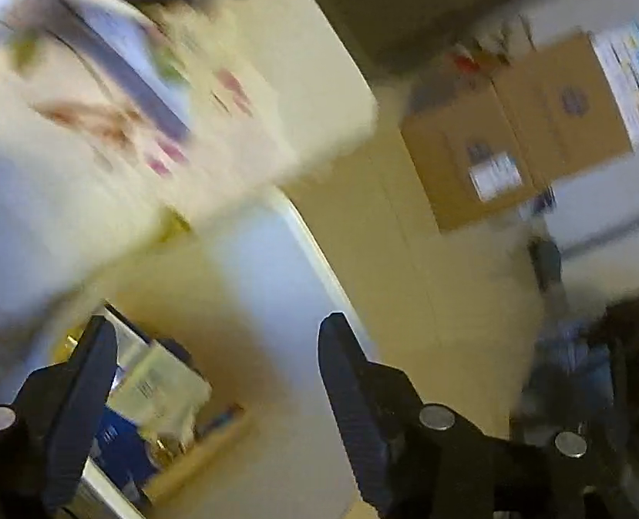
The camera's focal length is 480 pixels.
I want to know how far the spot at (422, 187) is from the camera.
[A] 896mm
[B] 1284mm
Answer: B
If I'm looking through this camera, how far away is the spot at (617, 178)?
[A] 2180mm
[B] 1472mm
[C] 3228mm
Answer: A
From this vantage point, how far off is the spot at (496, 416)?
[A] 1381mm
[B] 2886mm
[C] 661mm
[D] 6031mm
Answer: A
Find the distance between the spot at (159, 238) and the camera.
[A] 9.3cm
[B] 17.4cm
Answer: B
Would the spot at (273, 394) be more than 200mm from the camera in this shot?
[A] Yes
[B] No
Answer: A
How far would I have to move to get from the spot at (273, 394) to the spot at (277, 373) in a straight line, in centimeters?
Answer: 2.7cm.
